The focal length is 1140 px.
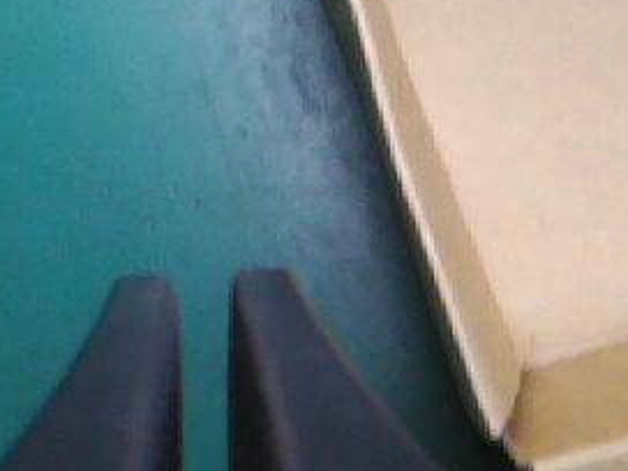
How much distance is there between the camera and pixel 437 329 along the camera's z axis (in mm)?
362

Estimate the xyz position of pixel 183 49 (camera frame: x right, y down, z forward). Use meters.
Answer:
(-0.042, -0.060, 0.364)

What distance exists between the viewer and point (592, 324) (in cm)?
36.1

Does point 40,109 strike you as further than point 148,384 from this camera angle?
Yes

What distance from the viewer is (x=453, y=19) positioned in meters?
0.36

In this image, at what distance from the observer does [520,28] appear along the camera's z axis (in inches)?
14.30

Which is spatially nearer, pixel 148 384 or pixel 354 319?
pixel 148 384

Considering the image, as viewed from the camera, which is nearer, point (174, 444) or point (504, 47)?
point (174, 444)

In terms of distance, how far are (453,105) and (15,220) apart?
5.69 inches

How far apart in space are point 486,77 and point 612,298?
0.248ft

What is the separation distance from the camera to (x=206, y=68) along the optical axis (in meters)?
0.36

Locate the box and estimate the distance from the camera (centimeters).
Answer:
(619, 65), 36.2 centimeters

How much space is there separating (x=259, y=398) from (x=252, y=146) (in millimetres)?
273

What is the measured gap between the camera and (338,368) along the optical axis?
0.324 feet

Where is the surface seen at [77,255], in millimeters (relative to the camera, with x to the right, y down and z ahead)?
(-75, 7, 363)

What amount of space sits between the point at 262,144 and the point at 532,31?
0.302 feet

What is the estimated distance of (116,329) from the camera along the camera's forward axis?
0.338 ft

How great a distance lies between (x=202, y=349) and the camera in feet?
1.19
